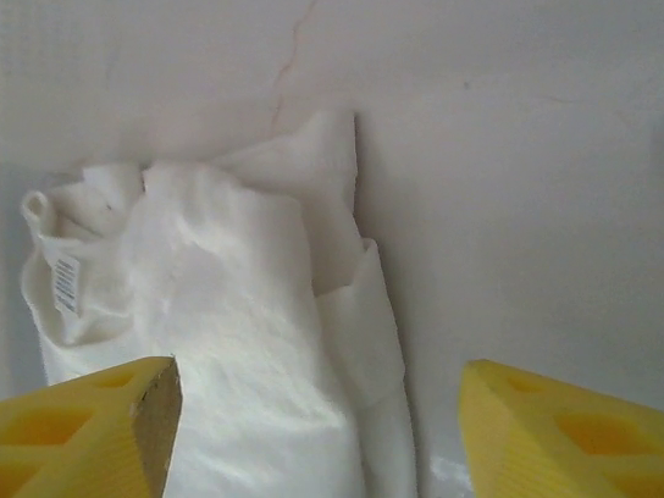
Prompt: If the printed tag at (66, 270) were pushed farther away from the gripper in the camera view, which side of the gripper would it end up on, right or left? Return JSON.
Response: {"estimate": "left"}

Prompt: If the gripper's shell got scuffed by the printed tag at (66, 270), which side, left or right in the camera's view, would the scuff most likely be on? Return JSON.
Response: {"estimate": "left"}

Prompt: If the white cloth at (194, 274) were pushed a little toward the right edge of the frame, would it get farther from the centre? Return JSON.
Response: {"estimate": "no"}

